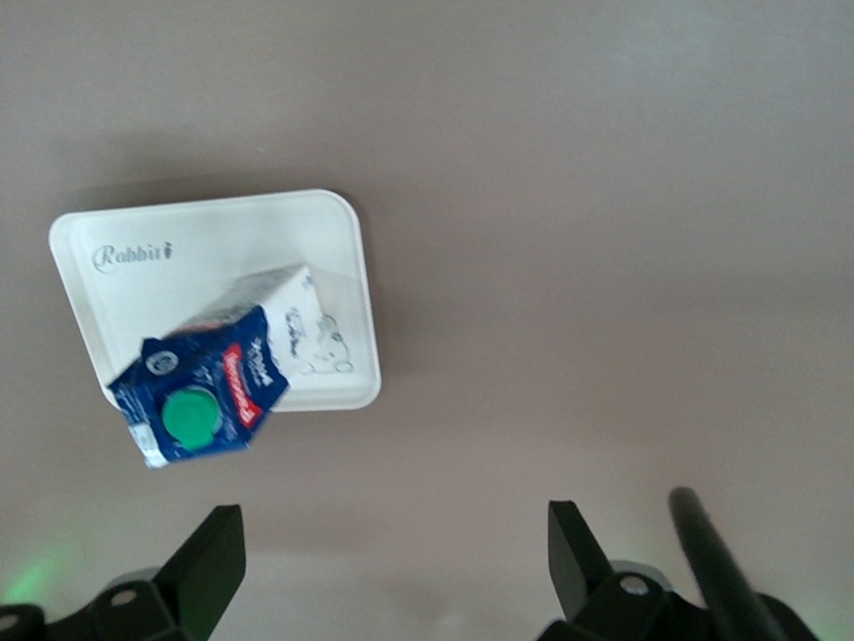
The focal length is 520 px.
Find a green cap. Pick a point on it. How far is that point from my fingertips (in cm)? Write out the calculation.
Where the fingertips would meet: pixel (396, 510), depth ~ 16.4 cm
Green cap: pixel (191, 414), depth ~ 31.5 cm
Ahead = object depth - fingertip depth = 31.5 - 16.4 = 15.1 cm
Right of the fingertips ~ -13.6 cm
Down from the fingertips ~ -0.3 cm
Straight-line distance = sqrt(ahead**2 + right**2 + down**2) = sqrt(15.1**2 + (-13.6)**2 + (-0.3)**2) = 20.3 cm
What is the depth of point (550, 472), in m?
0.55
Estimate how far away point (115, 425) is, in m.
0.58
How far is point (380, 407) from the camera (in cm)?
53.7
